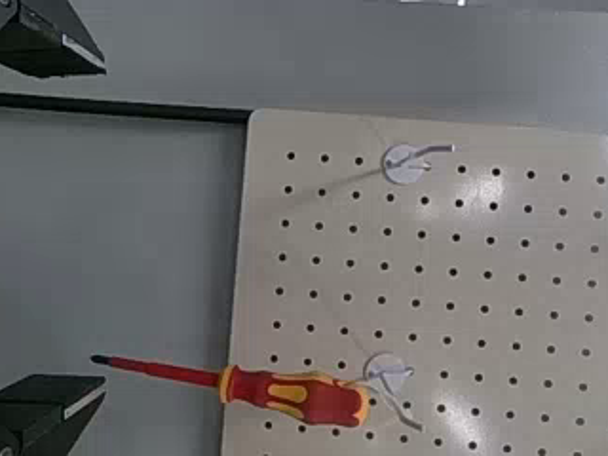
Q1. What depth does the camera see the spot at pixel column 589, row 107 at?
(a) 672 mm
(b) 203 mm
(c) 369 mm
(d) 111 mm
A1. (c) 369 mm

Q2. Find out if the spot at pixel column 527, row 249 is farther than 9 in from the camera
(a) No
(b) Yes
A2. (b) Yes

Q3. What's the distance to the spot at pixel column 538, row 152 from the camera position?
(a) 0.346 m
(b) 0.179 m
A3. (a) 0.346 m

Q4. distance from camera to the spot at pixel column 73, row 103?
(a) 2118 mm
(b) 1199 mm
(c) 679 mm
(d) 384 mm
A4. (d) 384 mm

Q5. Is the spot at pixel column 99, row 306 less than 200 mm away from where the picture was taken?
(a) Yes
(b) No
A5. (b) No

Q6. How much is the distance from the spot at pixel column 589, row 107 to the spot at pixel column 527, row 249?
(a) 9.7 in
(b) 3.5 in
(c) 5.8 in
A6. (c) 5.8 in

